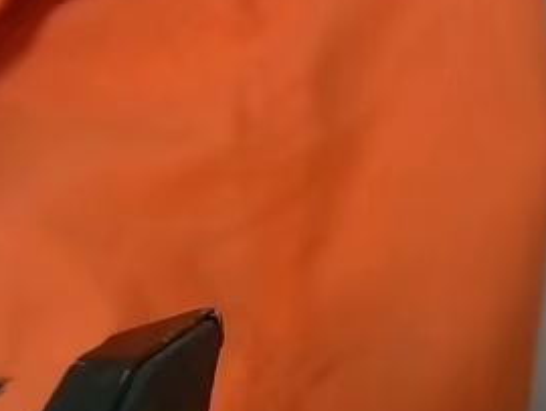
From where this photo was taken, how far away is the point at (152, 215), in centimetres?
14.5 cm
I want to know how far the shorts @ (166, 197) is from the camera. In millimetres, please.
145 mm
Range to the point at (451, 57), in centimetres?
13.4 cm
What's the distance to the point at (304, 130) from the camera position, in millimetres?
139 mm
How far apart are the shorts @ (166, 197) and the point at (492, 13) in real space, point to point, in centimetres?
6.4 cm
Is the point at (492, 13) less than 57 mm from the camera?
nope
